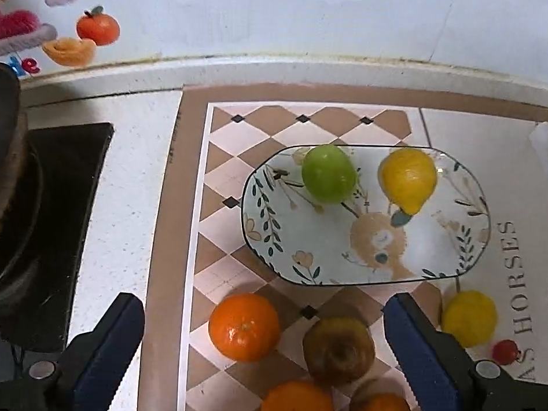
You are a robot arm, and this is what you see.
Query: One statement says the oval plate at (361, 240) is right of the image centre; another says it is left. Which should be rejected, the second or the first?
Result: the second
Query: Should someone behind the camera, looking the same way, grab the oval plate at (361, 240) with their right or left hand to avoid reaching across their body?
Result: right
